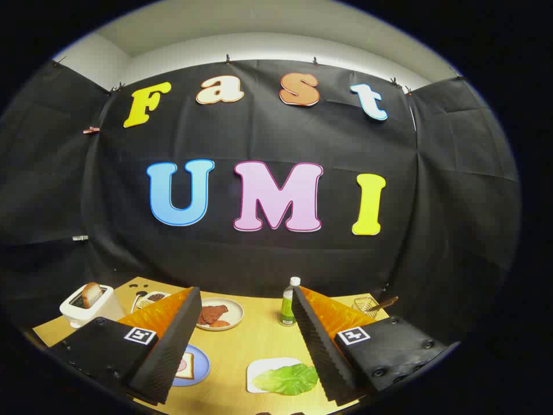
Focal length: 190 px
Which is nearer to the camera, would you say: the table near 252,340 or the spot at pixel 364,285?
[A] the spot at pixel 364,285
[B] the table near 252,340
[B]
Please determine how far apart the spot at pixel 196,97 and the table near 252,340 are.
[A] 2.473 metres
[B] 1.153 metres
[B]
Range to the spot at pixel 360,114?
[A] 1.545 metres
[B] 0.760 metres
[B]
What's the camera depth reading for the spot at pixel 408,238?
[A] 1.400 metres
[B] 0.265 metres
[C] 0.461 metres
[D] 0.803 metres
[D]
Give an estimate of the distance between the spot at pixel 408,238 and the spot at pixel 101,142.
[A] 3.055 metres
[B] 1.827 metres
[B]
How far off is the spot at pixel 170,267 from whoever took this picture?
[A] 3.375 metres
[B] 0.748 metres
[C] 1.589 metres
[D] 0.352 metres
[B]
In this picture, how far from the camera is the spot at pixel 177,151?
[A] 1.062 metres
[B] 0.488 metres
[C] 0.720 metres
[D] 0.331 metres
[C]
